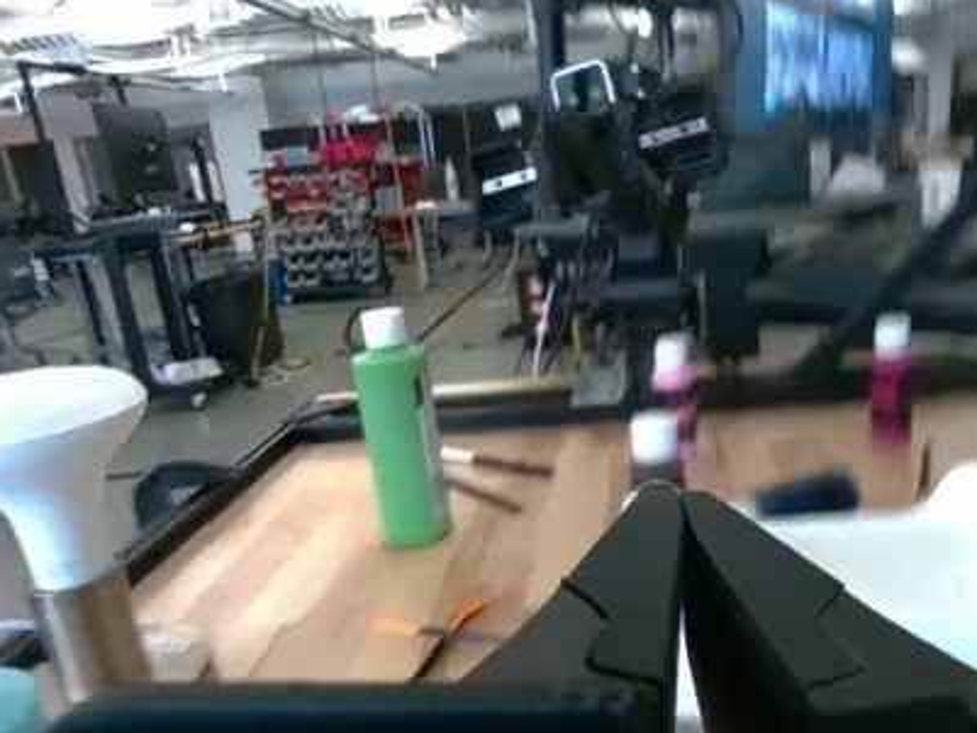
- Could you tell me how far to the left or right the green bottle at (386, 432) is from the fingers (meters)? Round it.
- It's 0.14 meters left.
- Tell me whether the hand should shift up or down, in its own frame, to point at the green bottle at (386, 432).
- You'd move down.
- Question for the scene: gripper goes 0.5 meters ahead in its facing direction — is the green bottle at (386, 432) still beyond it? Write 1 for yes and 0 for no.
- 0
